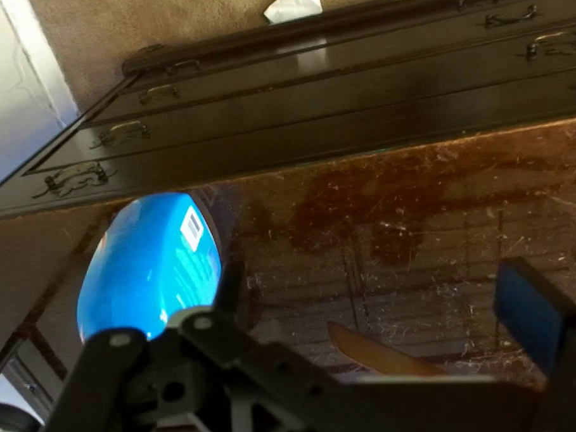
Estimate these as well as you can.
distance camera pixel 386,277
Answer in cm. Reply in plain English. Pixel 386,277 sits 47.2 cm from the camera.
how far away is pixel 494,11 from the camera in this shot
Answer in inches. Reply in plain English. The depth of pixel 494,11 is 29.0 in.
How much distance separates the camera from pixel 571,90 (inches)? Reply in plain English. Pixel 571,90 is at a depth of 16.5 in.
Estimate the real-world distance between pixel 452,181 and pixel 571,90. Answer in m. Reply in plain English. In the real scene, pixel 452,181 and pixel 571,90 are separated by 0.139 m, point to point.
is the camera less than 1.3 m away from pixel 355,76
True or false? true
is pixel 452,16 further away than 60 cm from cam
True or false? true
